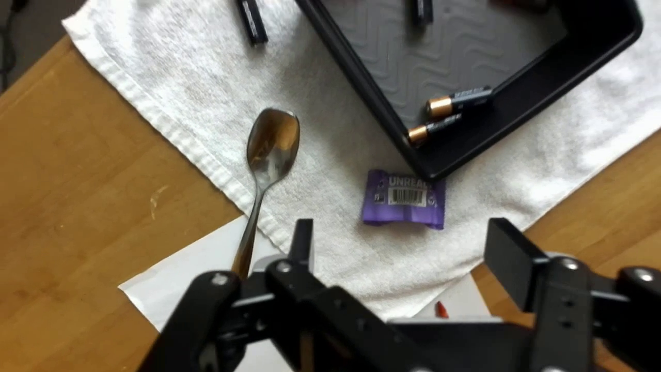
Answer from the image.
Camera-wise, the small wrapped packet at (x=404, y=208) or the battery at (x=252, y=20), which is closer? The battery.
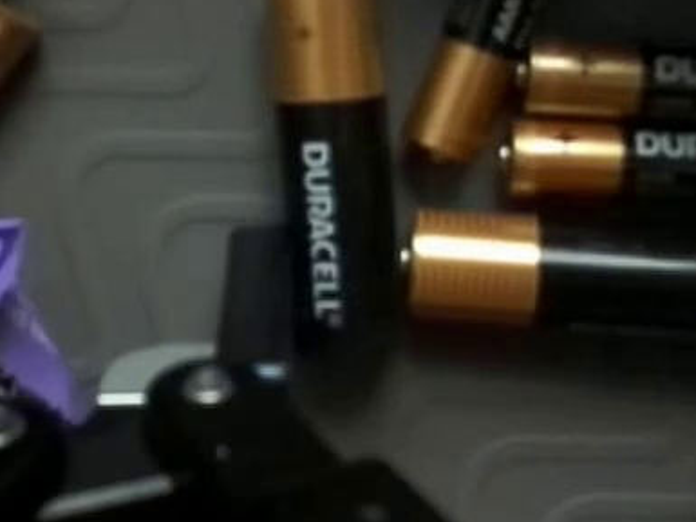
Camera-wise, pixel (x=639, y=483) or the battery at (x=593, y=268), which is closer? The battery at (x=593, y=268).
